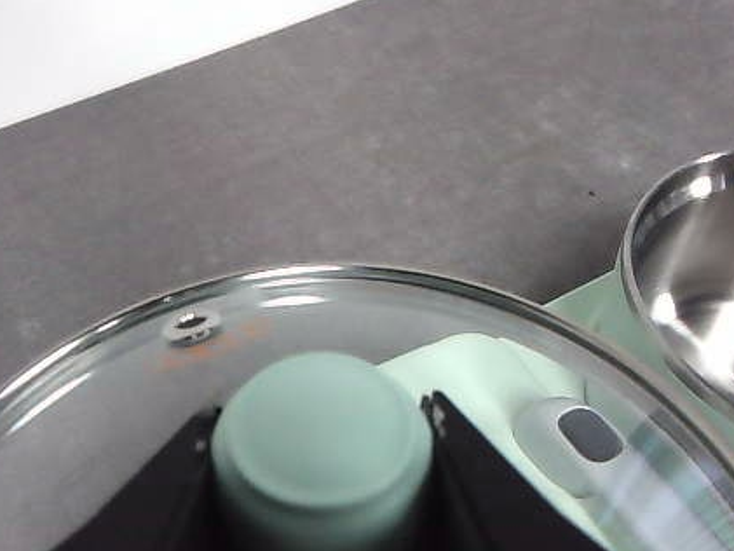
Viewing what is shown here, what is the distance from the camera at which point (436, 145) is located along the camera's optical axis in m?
0.570

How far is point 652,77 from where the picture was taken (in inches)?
24.13

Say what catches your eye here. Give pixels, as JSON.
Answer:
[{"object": "glass lid", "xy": [67, 461]}]

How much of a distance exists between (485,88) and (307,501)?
55.2cm

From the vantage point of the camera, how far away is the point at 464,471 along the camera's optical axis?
0.095 meters

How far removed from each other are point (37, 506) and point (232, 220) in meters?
0.388

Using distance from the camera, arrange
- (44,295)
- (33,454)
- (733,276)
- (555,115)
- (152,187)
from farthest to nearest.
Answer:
(555,115) → (152,187) → (44,295) → (733,276) → (33,454)

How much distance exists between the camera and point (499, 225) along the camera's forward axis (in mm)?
524

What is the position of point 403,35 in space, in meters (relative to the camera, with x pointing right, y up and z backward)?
(0.031, 0.200, -0.653)

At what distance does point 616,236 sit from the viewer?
51.9 centimetres

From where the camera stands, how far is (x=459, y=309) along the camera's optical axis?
0.179 metres

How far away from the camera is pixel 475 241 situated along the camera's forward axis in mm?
516

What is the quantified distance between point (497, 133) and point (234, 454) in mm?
506

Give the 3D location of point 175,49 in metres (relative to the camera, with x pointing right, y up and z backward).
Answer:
(-0.155, 0.183, -0.626)

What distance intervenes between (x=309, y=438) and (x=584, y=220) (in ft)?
1.489

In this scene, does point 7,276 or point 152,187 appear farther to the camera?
point 152,187

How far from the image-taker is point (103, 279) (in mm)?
498

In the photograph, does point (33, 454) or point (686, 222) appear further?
point (686, 222)
